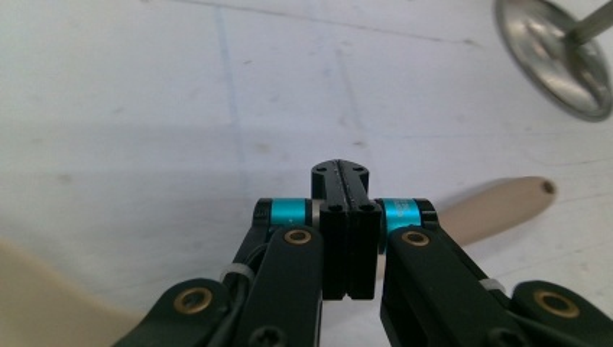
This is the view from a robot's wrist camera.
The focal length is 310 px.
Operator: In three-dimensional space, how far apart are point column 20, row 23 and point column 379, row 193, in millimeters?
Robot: Best guess: 162 mm.
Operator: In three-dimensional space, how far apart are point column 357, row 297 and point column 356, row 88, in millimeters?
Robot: Best guess: 124 mm.
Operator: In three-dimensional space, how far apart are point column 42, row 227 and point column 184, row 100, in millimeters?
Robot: Best guess: 67 mm.
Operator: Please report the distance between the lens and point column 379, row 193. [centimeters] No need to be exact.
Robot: The camera is 15 cm from point column 379, row 193.
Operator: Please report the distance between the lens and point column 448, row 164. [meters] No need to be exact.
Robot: Roughly 0.18 m.
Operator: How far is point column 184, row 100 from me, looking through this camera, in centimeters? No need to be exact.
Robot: Around 13 cm.
